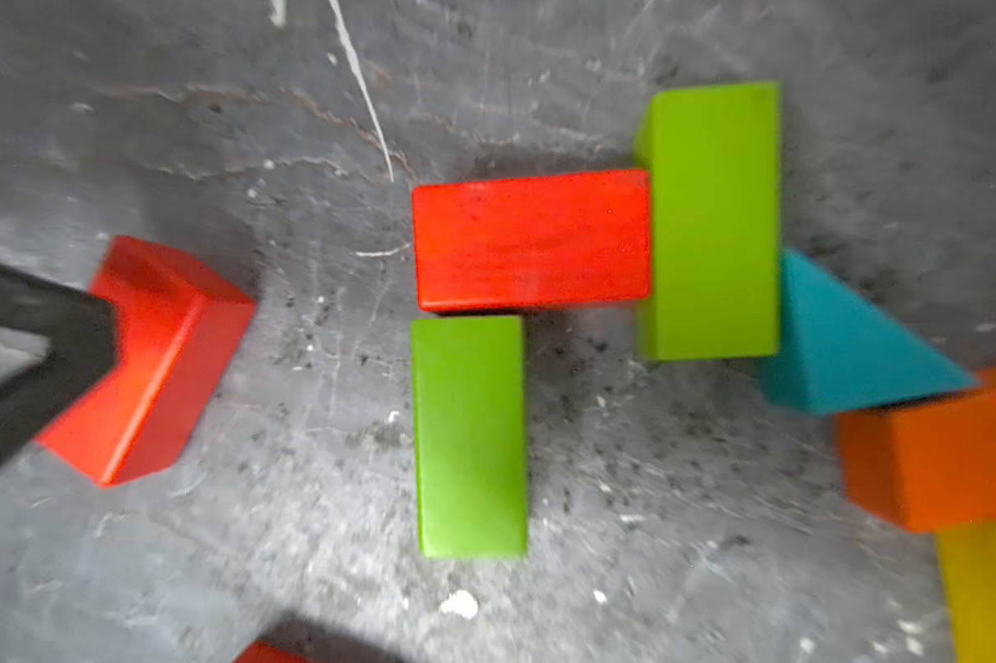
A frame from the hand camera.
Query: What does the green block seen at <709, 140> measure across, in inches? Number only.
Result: 1.2
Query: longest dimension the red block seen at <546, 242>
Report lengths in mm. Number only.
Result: 59
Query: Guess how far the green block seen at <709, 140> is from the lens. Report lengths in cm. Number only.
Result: 13.1
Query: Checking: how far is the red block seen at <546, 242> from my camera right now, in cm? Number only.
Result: 13.7
